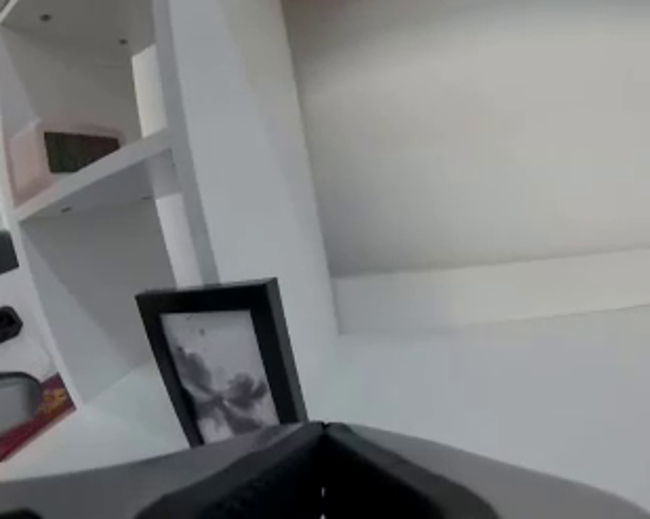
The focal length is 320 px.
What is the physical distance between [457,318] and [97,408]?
0.469 meters

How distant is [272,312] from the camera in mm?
178

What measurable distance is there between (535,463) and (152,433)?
33.4 centimetres

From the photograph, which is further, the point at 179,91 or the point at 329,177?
the point at 329,177

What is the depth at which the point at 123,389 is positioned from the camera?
13.68 inches

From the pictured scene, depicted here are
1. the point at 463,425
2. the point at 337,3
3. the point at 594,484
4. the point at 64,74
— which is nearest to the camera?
the point at 594,484

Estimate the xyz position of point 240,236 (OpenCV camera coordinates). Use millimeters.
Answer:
(-62, -17, 231)

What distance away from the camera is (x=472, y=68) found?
36.6 centimetres

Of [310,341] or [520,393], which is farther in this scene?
[310,341]

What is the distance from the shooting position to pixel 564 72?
12.80 inches

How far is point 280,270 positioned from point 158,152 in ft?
0.470

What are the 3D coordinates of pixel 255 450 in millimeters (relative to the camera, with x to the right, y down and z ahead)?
(-21, 58, 85)

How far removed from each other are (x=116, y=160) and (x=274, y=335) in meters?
0.171

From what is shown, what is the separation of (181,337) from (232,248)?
0.235ft

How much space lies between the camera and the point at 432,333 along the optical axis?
0.386m

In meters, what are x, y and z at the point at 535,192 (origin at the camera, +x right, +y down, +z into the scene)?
(0.282, -0.093, 0.377)

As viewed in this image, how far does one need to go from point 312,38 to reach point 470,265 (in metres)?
0.403

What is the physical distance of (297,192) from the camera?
0.346 meters

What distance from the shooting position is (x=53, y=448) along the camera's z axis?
248mm

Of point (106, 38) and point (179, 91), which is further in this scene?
point (106, 38)

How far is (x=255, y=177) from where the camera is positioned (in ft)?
0.856

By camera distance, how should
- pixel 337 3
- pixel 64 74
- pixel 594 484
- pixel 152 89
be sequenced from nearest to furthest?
pixel 594 484 → pixel 64 74 → pixel 337 3 → pixel 152 89

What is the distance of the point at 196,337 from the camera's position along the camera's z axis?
0.665 feet
